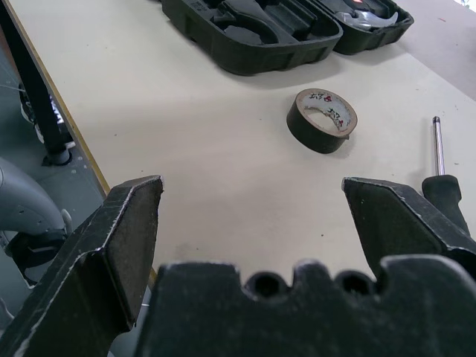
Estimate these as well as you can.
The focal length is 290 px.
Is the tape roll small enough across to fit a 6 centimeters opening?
Yes
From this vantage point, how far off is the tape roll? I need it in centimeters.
Roughly 19.6 centimeters from the viewpoint.
